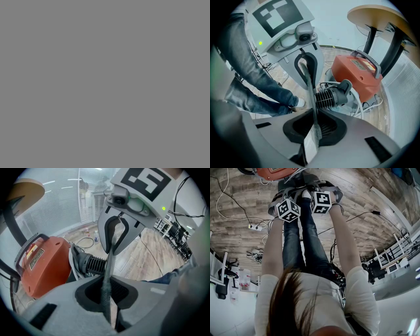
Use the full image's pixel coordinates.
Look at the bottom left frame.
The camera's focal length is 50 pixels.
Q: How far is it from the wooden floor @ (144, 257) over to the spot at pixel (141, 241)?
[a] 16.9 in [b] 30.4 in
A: a
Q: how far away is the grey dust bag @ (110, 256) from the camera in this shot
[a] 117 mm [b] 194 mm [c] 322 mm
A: a
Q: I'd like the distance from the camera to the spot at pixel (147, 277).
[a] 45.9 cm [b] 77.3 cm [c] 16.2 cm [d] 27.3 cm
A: a
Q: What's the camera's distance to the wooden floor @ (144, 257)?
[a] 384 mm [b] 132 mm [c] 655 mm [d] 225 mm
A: c
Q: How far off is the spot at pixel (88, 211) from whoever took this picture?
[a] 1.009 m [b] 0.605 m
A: a
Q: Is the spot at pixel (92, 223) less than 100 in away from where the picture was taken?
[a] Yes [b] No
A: a
